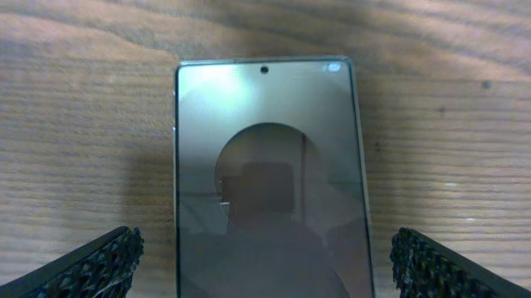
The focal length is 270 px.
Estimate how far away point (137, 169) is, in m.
0.113
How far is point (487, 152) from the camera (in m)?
0.128
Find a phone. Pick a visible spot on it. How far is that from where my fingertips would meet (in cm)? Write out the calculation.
Where the fingertips would meet: at (265, 244), depth ≈ 9.5 cm
Phone: at (271, 211), depth ≈ 10.7 cm
Ahead = object depth − fingertip depth = 10.7 − 9.5 = 1.2 cm
Right of the fingertips ≈ 0.3 cm
Down from the fingertips ≈ -0.9 cm
Straight-line distance = √(ahead² + right² + down²) = √(1.2² + 0.3² + (-0.9)²) = 1.5 cm
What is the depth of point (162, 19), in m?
0.124
